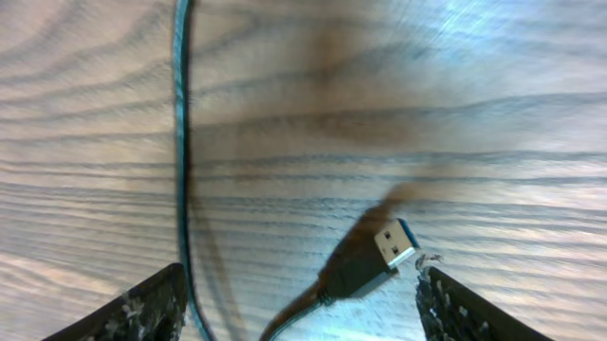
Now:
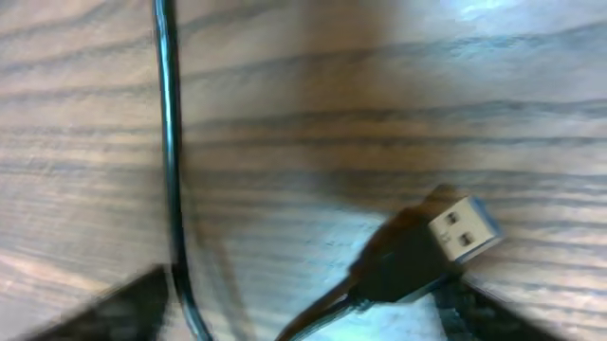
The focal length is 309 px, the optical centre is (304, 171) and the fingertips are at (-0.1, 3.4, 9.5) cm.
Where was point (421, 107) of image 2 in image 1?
[369, 154]
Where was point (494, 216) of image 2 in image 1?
[425, 232]
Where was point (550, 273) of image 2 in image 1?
[469, 274]
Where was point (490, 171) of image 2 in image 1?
[419, 200]
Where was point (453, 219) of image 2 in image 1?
[387, 236]
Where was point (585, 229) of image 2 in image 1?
[490, 242]
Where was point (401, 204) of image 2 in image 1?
[357, 223]
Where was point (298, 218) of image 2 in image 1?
[281, 234]
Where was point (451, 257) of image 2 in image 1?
[387, 263]
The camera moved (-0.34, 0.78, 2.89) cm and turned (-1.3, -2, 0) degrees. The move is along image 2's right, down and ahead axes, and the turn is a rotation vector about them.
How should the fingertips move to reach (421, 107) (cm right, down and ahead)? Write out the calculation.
In image 1: (369, 154)
Lens distortion: small
With the camera's turn undone = (369, 154) rotated by (1.3, 2, 0) degrees = (380, 147)
Parallax in x = 380 - 421 = -41 px
Pixels from centre = 380 - 304 = 76 px
Depth = (focal length * move right - pixels from centre * move ahead) / parallax = (309 * (-0.34) - 76 * 2.89) / (-41) = (-105.06 - 219.64) / (-41) = -324.7 / (-41) = 7.9 cm
Right of the camera = (x - centre x) * depth / focal length = (421 - 304) * 7.9 / 309 = 3.0 cm
Down from the camera = (y - centre y) * depth / focal length = (107 - 171) * 7.9 / 309 = -1.6 cm
Offset = (right, down, depth) - fingertips = (3.0, -1.6, 7.9) - (-0.1, 3.4, 9.5) = (3.1, -5.0, -1.6) cm
Would the fingertips close on that exact spot? no
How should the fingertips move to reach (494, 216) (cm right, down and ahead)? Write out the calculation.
In image 1: (425, 232)
Lens distortion: small
With the camera's turn undone = (425, 232) rotated by (1.3, 2, 0) degrees = (437, 226)
Parallax in x = 437 - 494 = -57 px
Pixels from centre = 437 - 304 = 133 px
Depth = (focal length * move right - pixels from centre * move ahead) / parallax = (309 * (-0.34) - 133 * 2.89) / (-57) = (-105.06 - 384.37) / (-57) = -489.43 / (-57) = 8.6 cm
Right of the camera = (x - centre x) * depth / focal length = (494 - 304) * 8.6 / 309 = 5.3 cm
Down from the camera = (y - centre y) * depth / focal length = (216 - 171) * 8.6 / 309 = 1.3 cm
Offset = (right, down, depth) - fingertips = (5.3, 1.3, 8.6) - (-0.1, 3.4, 9.5) = (5.4, -2.1, -0.9) cm
Would the fingertips close on that exact spot? no
